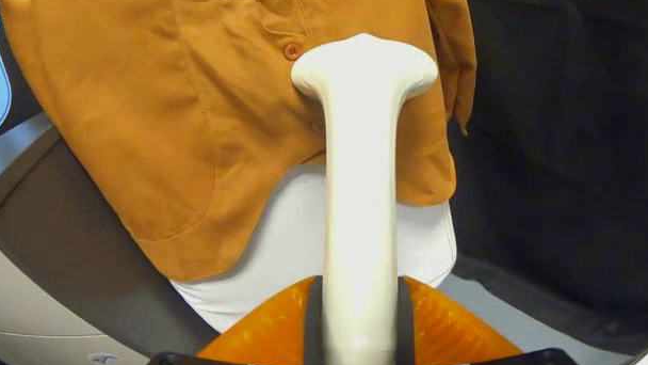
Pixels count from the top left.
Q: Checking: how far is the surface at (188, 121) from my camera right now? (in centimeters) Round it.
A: 27 cm
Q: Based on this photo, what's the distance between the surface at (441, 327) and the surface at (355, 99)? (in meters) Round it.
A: 0.11 m
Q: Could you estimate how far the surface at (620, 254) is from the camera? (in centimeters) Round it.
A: 49 cm
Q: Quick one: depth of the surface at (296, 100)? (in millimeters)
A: 275 mm
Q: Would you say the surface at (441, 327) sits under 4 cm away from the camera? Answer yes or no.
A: No
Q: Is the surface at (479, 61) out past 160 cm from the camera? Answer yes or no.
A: No
